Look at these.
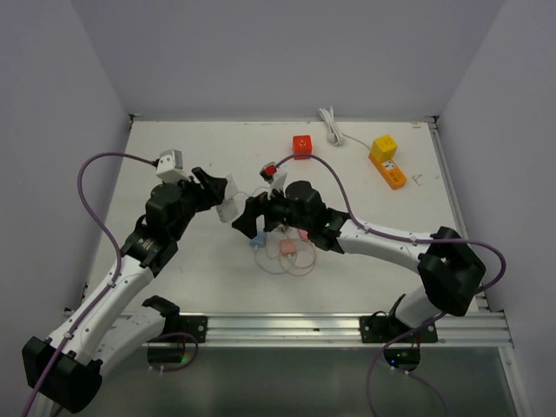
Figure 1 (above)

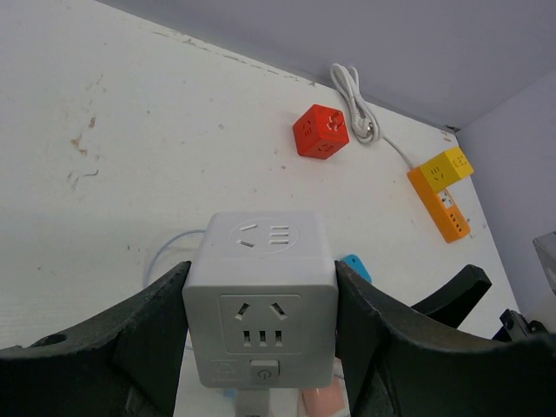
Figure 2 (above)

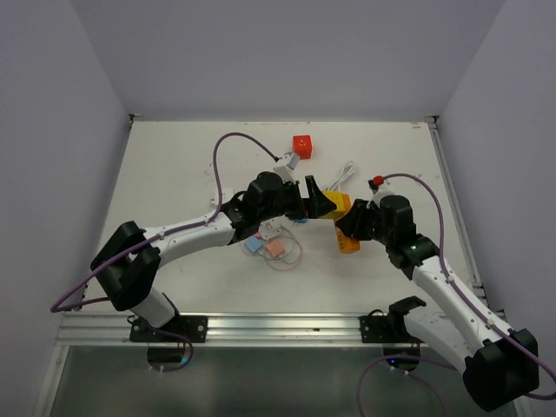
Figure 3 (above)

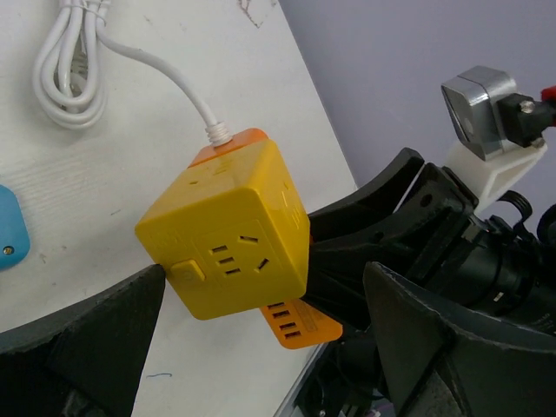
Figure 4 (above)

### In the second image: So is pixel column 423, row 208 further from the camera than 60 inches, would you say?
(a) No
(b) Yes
a

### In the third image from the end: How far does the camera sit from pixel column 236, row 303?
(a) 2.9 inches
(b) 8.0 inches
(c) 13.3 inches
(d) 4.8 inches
d

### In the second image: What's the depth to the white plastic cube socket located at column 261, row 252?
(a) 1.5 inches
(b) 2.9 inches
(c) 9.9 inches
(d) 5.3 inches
d

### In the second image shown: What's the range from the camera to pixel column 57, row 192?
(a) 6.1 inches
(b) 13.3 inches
b

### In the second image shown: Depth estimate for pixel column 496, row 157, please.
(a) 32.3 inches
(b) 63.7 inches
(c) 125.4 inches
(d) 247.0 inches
a

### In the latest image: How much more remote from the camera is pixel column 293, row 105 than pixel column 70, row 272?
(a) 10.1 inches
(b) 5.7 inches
a

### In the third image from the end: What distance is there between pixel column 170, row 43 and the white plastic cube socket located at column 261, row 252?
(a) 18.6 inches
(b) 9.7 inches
a

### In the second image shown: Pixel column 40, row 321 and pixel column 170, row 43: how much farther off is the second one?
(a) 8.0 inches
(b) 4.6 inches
a

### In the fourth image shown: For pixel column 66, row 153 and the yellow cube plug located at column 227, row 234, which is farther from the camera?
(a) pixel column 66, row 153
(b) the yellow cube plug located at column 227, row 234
a

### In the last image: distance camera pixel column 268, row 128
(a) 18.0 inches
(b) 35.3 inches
a

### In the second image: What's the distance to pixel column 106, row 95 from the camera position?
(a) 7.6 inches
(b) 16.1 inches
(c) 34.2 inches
b

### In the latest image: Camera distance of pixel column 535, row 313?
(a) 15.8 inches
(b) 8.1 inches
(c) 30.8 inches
b

